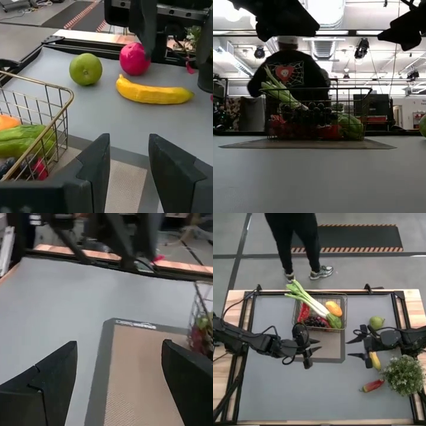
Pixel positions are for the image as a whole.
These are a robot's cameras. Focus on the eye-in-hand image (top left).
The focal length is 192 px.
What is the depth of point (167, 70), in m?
0.522
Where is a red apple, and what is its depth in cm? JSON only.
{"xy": [134, 58], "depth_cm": 47.3}
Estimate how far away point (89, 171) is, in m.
0.064
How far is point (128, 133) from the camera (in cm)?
37.0
